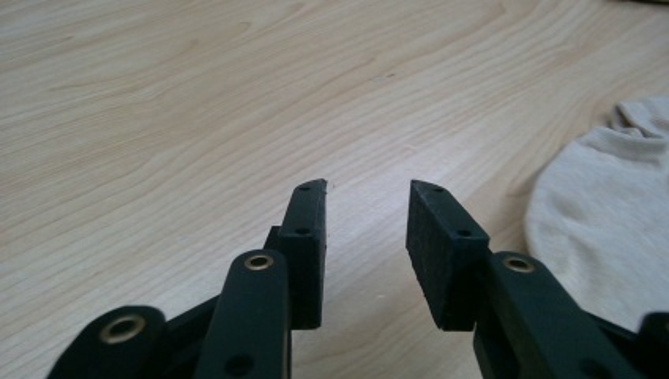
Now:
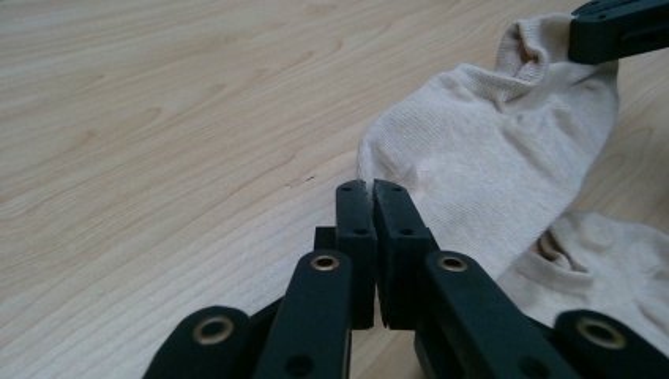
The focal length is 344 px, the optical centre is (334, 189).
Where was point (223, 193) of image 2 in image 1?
[314, 85]
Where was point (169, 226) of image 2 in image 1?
[272, 108]
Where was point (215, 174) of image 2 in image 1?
[306, 71]
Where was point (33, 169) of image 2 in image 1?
[154, 67]
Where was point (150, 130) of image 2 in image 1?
[244, 38]
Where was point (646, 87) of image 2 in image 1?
out of view
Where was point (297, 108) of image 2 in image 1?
[372, 21]
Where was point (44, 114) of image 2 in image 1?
[154, 27]
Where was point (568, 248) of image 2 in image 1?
[642, 124]
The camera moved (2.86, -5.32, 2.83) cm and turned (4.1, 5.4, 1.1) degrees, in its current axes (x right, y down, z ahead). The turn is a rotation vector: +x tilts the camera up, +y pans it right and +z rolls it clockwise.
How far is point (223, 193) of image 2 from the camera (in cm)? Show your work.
Match in image 1: (314, 85)
Lens distortion: small
With the camera's turn undone = (314, 85) rotated by (-4.1, -5.4, -1.1) degrees = (280, 111)
Disparity in y = 111 − 193 = -82 px
Pixels from centre = 111 − 189 = -78 px
Depth = (focal length × move down − pixels from centre × move ahead) / disparity = (344 × (-5.32) − (-78) × 2.83) / (-82) = (-1830.08 − (-220.74)) / (-82) = -1609.34 / (-82) = 19.6 cm
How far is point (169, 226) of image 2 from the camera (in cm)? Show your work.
Match in image 1: (272, 108)
Lens distortion: small
With the camera's turn undone = (272, 108) rotated by (-4.1, -5.4, -1.1) degrees = (238, 134)
Disparity in y = 134 − 226 = -92 px
Pixels from centre = 134 − 189 = -55 px
Depth = (focal length × move down − pixels from centre × move ahead) / disparity = (344 × (-5.32) − (-55) × 2.83) / (-92) = (-1830.08 − (-155.65)) / (-92) = -1674.43 / (-92) = 18.2 cm
